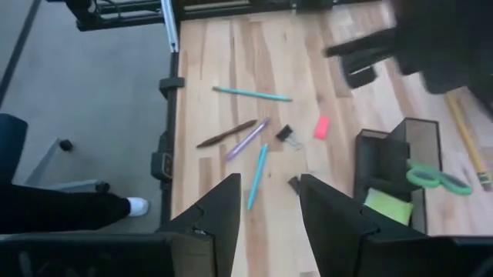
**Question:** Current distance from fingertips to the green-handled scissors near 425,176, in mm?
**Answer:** Around 341 mm, I'd say.

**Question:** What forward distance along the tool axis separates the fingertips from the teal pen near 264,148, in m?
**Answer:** About 0.385 m along the axis.

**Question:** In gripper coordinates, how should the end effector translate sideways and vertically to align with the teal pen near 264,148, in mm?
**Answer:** In the end effector's frame, pointing the fingers straight at the teal pen near 264,148 calls for a shift of 25 mm right and 145 mm down.

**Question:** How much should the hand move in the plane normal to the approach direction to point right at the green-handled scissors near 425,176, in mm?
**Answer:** Move the gripper 241 mm right and 115 mm down.

